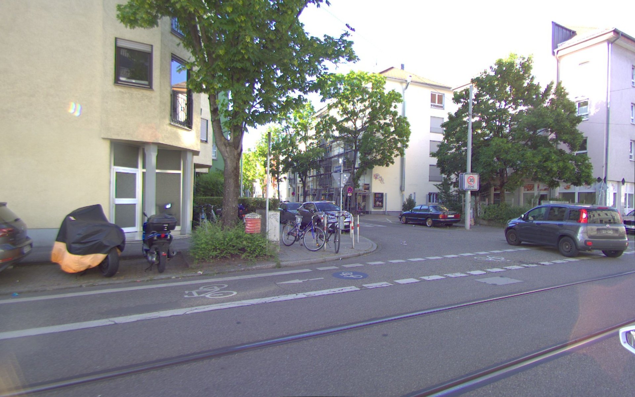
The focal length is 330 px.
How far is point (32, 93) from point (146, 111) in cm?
263

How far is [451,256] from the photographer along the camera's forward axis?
866 centimetres

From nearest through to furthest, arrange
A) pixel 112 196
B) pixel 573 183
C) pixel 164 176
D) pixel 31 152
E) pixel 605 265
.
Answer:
1. pixel 605 265
2. pixel 31 152
3. pixel 112 196
4. pixel 164 176
5. pixel 573 183

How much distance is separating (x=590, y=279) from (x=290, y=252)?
6.47m

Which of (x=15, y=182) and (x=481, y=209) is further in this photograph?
(x=481, y=209)

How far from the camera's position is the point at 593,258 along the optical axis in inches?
352

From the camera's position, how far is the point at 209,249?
7.44 m

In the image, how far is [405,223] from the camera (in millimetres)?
20443

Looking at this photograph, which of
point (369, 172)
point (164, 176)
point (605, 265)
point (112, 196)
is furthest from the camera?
point (369, 172)

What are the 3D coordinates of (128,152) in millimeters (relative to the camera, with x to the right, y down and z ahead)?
(-6740, -1649, 11468)

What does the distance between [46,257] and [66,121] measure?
4.18 metres

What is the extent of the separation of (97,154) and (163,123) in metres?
1.97

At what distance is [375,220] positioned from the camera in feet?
75.8

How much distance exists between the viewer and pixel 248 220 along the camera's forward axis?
7.88 metres

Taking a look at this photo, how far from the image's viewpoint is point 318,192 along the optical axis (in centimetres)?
4397

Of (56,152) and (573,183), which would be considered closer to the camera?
(56,152)

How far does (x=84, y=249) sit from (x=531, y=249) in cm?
1175

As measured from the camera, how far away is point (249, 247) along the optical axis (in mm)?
7815

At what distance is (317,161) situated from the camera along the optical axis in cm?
4382

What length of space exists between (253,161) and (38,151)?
2717 inches

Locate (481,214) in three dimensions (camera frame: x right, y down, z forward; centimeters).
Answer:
(1048, 85, 2119)

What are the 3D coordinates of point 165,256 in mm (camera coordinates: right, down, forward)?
(-3157, 1092, 6645)

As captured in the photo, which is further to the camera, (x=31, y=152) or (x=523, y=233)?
(x=523, y=233)
